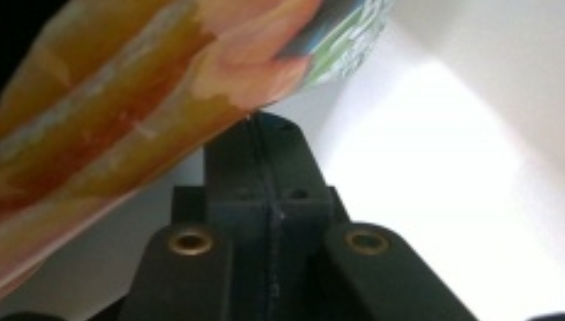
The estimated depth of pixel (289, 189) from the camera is 85 millimetres.
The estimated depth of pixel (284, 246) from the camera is 81 millimetres.
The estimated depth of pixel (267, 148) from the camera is 98 millimetres.
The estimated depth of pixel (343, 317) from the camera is 70 millimetres.
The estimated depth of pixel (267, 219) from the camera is 81 millimetres.
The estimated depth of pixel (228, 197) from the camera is 81 millimetres.
